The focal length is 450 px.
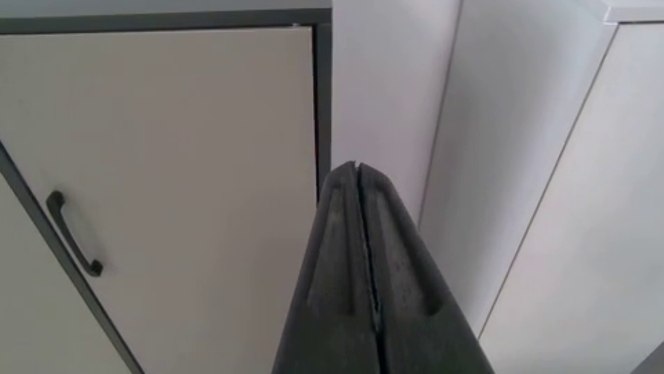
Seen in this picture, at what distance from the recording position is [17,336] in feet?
1.884

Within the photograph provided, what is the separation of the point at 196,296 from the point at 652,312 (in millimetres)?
564

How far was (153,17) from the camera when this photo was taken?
0.296 meters

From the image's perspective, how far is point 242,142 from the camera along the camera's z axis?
0.360 m

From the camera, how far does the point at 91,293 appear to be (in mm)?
504

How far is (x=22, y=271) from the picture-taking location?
479mm

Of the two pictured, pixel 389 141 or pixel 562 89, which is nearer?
pixel 562 89

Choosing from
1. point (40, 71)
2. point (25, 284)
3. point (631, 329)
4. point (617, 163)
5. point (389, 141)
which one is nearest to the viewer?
point (40, 71)

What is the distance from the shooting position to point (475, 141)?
57.3 cm

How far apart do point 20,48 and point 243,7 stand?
0.523 ft

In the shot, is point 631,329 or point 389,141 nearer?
point 631,329

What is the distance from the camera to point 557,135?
0.380 meters

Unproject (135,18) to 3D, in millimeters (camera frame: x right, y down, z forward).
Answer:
(-128, -110, 297)

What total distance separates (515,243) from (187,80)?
353 millimetres

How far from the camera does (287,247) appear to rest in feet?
1.475

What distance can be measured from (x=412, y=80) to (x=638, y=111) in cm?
36.4

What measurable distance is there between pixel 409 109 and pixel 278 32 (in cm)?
45.0

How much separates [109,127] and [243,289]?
23.0 centimetres

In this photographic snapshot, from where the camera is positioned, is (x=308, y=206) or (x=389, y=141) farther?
(x=389, y=141)

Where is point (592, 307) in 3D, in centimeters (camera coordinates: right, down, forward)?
(31.7, 14.7, 56.2)

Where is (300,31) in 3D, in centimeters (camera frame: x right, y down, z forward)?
(-2.1, -10.1, 29.9)

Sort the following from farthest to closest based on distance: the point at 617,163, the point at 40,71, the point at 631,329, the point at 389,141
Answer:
1. the point at 389,141
2. the point at 631,329
3. the point at 617,163
4. the point at 40,71

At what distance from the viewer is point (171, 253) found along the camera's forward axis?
0.457 meters
